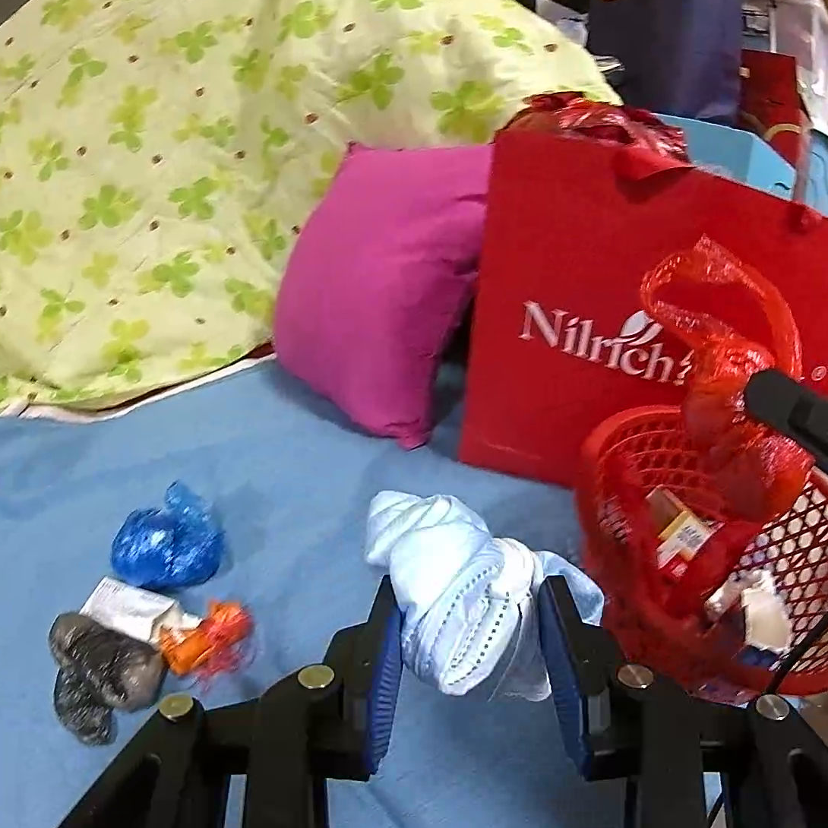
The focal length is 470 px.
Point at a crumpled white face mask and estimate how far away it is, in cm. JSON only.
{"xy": [462, 595], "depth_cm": 11.1}
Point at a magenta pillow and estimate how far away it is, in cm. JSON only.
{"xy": [387, 283], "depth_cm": 45.8}
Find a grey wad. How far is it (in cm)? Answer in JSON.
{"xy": [98, 671], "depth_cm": 22.3}
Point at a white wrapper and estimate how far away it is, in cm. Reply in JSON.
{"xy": [124, 606], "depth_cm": 28.3}
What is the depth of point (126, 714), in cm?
23.5
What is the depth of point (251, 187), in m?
0.720
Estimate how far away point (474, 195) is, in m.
0.426
